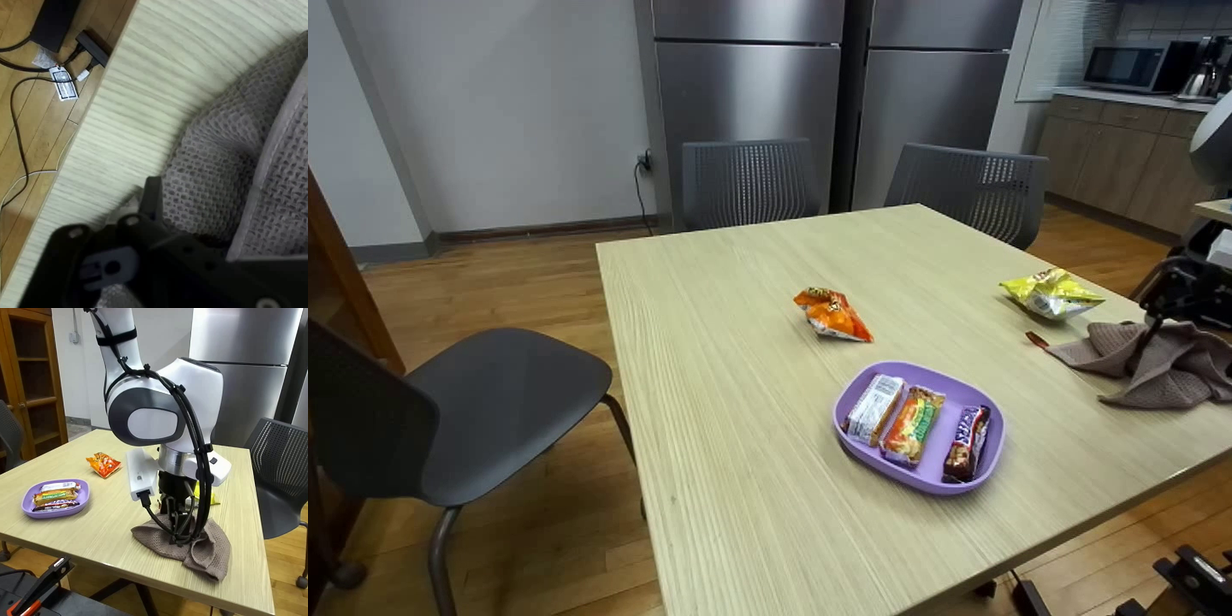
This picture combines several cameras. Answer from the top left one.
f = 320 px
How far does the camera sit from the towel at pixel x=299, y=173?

15.1 centimeters

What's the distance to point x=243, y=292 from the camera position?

7.2 centimeters

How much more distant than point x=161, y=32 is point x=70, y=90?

70.5 centimeters

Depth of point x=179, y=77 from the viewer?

19.9 centimeters

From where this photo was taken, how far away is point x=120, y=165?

21.5 centimeters

